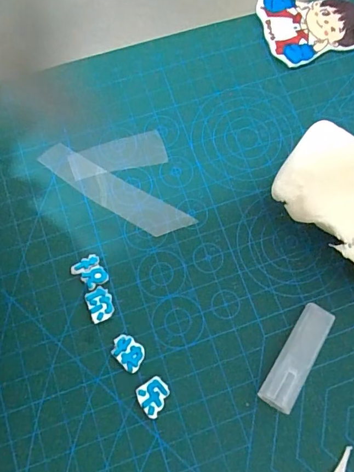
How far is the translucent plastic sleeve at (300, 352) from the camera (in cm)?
15.4
